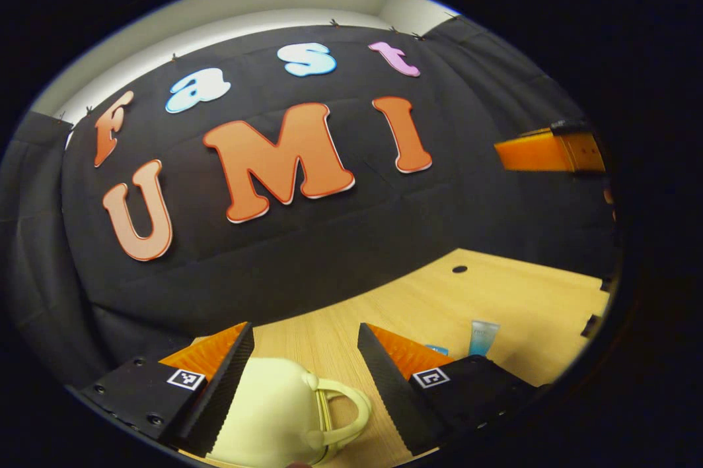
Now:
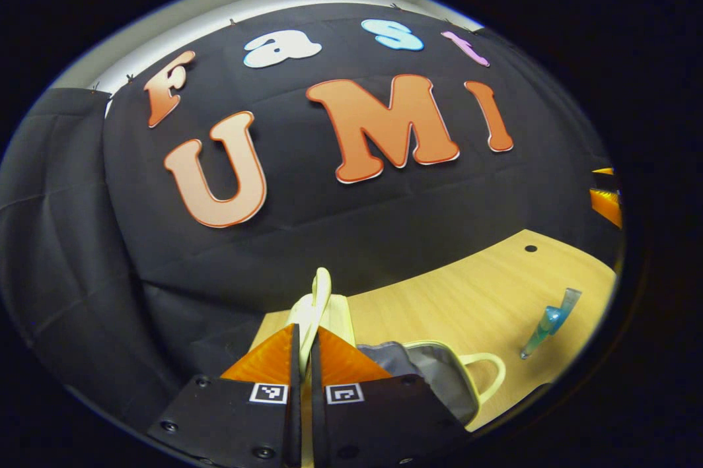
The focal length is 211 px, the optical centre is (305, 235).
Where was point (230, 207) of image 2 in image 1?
[148, 244]
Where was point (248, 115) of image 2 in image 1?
[157, 163]
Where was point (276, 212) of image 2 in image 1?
[184, 248]
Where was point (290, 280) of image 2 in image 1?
[204, 308]
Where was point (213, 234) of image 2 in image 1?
[139, 265]
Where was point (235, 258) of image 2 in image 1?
[157, 287]
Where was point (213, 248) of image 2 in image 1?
[140, 278]
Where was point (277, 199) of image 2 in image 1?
[182, 237]
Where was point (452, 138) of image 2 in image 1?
[345, 166]
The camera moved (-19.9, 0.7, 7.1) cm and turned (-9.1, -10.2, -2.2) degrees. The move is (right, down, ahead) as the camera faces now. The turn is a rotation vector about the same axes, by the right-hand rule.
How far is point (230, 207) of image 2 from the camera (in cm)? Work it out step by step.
In image 1: (148, 244)
Lens distortion: too large to triangulate
Depth ≈ 58.6 cm
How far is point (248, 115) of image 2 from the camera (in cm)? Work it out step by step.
In image 1: (157, 163)
Lens distortion: too large to triangulate
Depth ≈ 48.1 cm
